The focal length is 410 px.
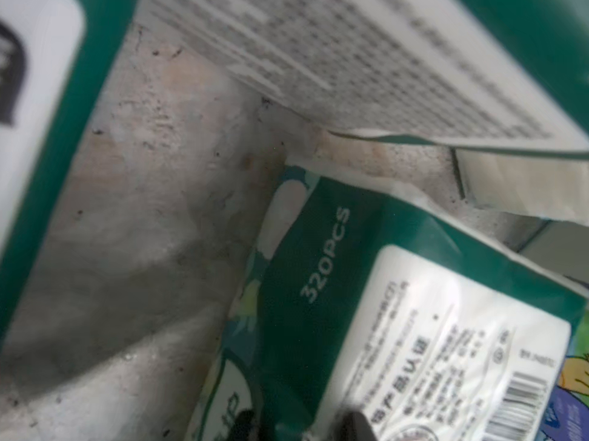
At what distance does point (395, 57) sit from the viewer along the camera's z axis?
2.24 inches

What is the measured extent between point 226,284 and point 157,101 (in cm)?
5.5

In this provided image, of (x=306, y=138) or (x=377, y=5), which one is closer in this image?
(x=377, y=5)

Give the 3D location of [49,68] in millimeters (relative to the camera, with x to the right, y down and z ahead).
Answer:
(-27, -16, 45)

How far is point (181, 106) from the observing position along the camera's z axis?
108 millimetres

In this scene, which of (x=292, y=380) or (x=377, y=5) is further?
(x=292, y=380)

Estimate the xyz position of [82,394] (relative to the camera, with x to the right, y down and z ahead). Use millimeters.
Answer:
(-57, 44, 114)

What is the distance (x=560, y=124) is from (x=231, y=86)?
0.081m

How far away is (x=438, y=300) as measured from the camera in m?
0.095

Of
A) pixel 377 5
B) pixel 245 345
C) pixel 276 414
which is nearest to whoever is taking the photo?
pixel 377 5

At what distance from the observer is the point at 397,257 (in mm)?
88

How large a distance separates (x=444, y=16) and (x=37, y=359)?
0.116m

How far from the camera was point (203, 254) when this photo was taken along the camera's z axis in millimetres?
121

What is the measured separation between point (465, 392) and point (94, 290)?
9.9 cm

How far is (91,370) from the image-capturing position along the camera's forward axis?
4.46 inches

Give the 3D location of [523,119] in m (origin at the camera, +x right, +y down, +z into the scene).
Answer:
(0.036, -0.015, 0.062)

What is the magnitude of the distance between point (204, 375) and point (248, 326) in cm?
2.8

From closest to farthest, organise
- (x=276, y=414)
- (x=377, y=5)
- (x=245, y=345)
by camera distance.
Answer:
(x=377, y=5)
(x=276, y=414)
(x=245, y=345)

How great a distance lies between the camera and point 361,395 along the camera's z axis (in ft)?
0.297

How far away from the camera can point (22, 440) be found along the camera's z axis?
0.109 metres

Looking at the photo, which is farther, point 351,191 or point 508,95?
point 351,191

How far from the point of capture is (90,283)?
0.353ft
